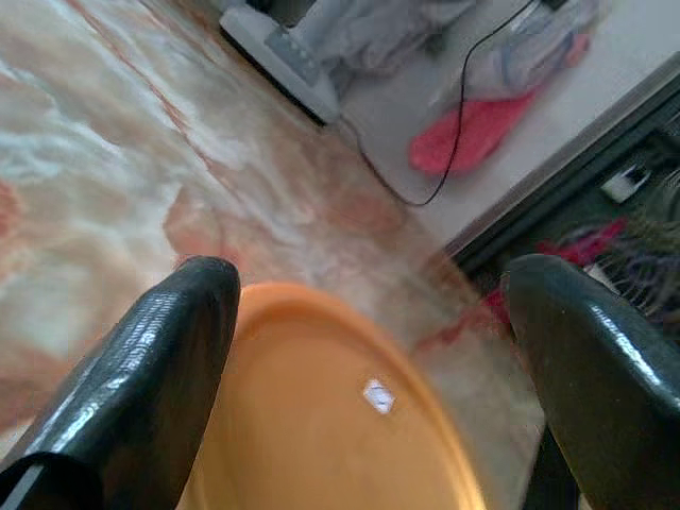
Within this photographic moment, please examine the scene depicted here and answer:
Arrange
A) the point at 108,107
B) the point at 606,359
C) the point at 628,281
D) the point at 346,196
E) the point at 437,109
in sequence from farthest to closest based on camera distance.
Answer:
the point at 437,109
the point at 628,281
the point at 346,196
the point at 108,107
the point at 606,359

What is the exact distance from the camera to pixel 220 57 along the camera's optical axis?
55.0 cm

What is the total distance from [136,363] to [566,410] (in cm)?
7.3

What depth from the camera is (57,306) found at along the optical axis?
0.158 metres

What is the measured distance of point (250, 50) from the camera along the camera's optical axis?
63.8cm

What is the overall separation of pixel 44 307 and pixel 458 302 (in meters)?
0.513

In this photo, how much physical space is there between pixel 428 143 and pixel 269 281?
0.667 m

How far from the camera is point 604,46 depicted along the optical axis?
2.615 feet

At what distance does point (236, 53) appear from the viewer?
62.9 centimetres

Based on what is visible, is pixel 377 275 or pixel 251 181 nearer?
pixel 251 181

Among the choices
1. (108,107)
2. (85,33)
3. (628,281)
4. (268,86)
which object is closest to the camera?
(108,107)

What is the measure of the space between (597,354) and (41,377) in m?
0.157

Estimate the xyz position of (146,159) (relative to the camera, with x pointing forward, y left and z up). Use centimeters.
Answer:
(26.6, 12.6, 5.9)

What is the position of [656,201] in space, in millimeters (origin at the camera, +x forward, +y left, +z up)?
(778, -558, 98)

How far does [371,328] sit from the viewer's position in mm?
222

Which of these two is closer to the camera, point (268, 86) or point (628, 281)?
point (268, 86)

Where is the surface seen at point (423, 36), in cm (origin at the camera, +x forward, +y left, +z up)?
(91.7, -16.2, 46.8)

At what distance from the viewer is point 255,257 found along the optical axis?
0.285 m

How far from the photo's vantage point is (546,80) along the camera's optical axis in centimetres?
81.7

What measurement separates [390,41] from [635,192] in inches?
22.52

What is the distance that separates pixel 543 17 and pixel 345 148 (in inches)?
18.10

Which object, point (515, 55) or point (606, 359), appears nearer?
point (606, 359)

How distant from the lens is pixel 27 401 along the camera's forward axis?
130 millimetres
